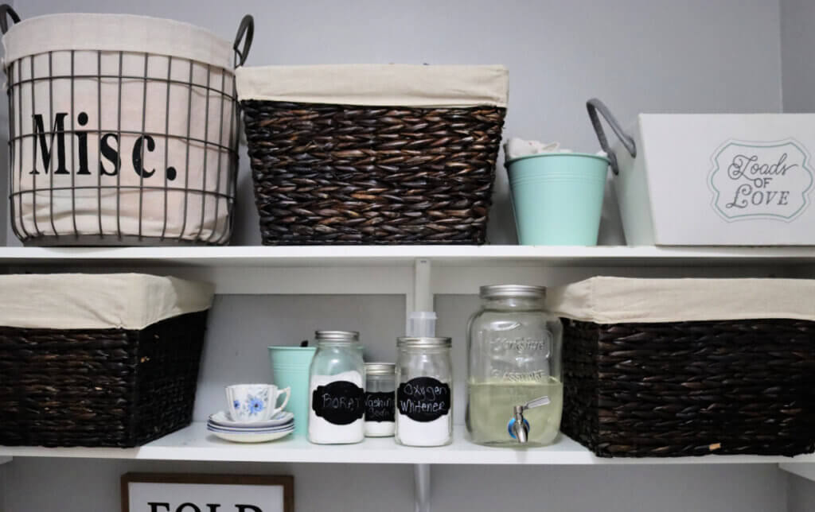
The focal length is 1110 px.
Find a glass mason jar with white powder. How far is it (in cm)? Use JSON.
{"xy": [337, 389], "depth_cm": 185.3}
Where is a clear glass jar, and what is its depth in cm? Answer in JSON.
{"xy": [513, 368], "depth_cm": 186.2}
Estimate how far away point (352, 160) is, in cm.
183.4
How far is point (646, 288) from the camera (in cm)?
177.6
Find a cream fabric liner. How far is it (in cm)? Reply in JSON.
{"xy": [376, 83], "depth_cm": 182.6}
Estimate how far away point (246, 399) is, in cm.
187.3
